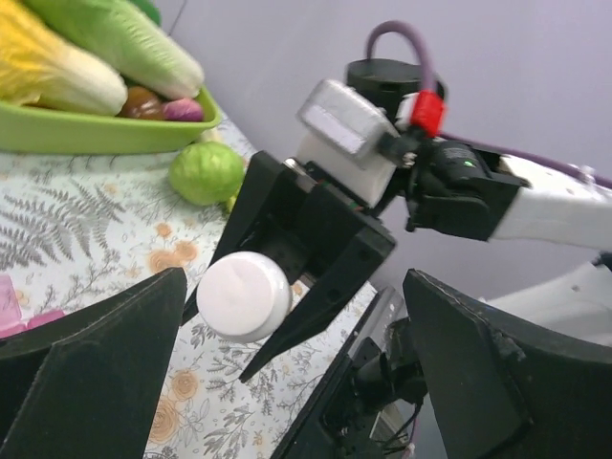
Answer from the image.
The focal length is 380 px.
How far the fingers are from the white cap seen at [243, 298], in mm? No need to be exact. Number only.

43

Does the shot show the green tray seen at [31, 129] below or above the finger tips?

above

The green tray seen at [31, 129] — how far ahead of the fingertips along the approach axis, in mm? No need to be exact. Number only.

234

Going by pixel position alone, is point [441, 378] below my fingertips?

yes

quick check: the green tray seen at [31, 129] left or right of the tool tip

left

